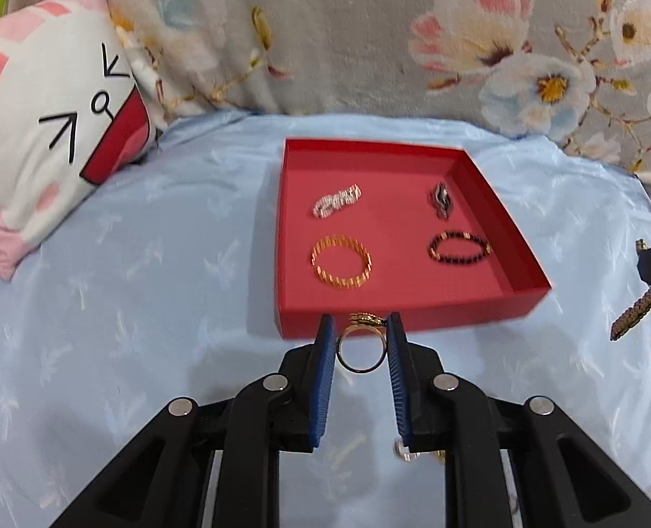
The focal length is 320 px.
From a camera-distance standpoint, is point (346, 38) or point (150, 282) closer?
point (150, 282)

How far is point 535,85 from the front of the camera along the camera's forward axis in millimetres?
374

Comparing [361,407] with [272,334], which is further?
[272,334]

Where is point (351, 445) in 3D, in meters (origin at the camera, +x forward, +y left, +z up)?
(0.197, -0.015, -0.128)

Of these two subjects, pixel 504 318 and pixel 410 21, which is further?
pixel 410 21

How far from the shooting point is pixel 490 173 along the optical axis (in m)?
0.408

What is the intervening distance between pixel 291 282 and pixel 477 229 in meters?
0.231

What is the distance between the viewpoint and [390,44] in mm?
371

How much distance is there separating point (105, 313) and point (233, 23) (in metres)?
0.408

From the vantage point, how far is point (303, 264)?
302mm

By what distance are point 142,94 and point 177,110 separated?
0.076 m

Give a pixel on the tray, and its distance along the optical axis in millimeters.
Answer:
(488, 308), 242 millimeters

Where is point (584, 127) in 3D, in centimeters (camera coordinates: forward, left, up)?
(41.5, -49.4, 25.6)

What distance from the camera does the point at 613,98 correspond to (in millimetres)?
334

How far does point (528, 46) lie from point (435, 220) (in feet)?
1.068

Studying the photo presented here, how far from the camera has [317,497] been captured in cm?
17.0

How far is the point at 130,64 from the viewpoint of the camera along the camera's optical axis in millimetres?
383

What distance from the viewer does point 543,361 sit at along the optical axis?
0.785ft
